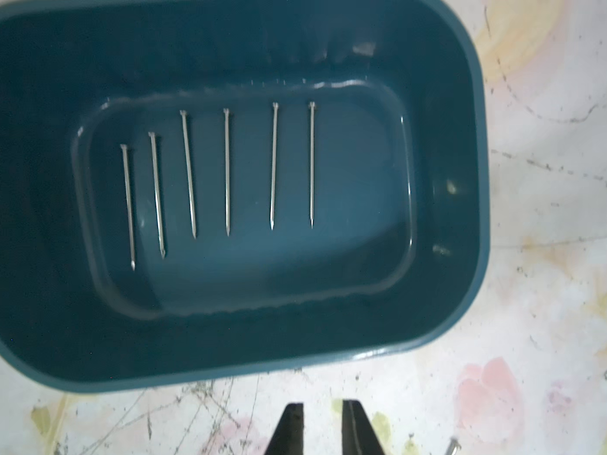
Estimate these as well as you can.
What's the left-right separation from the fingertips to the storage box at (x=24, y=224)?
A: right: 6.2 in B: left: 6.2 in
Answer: B
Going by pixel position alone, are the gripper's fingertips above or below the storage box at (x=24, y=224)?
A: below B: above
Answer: A
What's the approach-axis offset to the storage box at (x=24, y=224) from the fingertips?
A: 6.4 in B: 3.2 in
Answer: B
